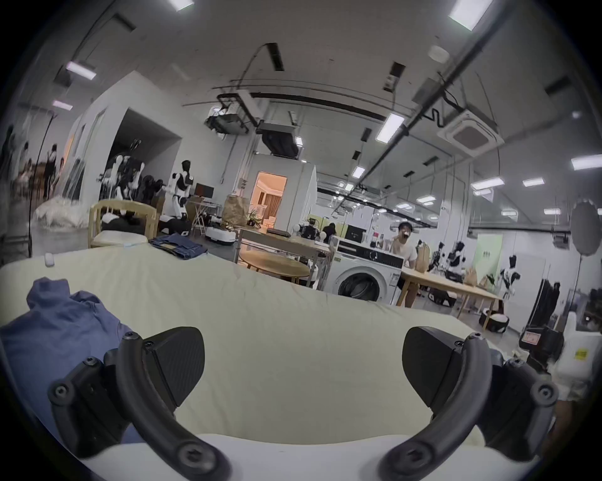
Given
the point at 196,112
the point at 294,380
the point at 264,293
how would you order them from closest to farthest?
the point at 294,380, the point at 264,293, the point at 196,112

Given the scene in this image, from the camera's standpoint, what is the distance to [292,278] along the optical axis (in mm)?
1560

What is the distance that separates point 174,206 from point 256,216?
238.6 cm

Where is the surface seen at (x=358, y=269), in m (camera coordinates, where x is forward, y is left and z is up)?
(1.315, -0.436, -0.219)

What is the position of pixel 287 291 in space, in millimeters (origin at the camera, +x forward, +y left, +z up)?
(801, 64, -230)

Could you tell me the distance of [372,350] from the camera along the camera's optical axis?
47.1 centimetres

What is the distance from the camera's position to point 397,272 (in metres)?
1.294

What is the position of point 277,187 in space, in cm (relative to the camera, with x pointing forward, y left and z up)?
(630.7, 89.0, 197.3)

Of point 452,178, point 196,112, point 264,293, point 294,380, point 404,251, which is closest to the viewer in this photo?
point 294,380

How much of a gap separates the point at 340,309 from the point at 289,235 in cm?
96.8

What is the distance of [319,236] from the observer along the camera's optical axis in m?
2.786

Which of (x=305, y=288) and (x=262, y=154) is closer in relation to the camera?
(x=305, y=288)

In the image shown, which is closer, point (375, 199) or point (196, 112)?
point (196, 112)

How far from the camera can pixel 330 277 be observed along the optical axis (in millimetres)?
1346

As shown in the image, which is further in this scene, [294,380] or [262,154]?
[262,154]

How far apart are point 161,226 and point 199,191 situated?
1.979 m

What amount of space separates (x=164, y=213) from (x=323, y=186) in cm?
553.8

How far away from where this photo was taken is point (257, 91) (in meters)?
3.176

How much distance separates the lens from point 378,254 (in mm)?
1302

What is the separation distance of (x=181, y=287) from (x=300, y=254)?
110.5cm

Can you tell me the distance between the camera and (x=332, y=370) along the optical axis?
1.142 feet

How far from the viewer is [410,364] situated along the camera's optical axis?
78 mm

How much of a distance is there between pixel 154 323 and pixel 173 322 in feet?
0.155
